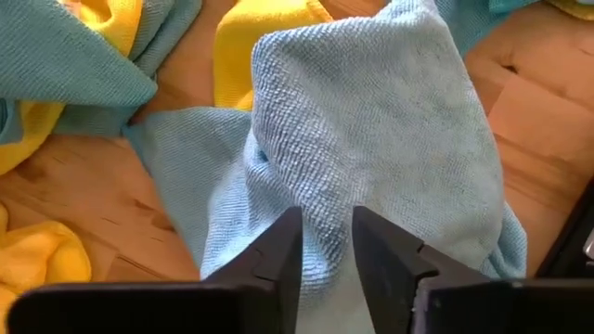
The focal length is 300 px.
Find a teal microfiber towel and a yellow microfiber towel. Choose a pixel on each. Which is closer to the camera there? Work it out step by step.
Teal microfiber towel: pixel (364, 134), depth: about 13.5 cm
Yellow microfiber towel: pixel (256, 18), depth: about 19.8 cm
Depths: 13.5 < 19.8
Closer to the camera: teal microfiber towel
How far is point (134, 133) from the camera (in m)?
0.242
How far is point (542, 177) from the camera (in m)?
0.226
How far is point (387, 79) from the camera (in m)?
0.140
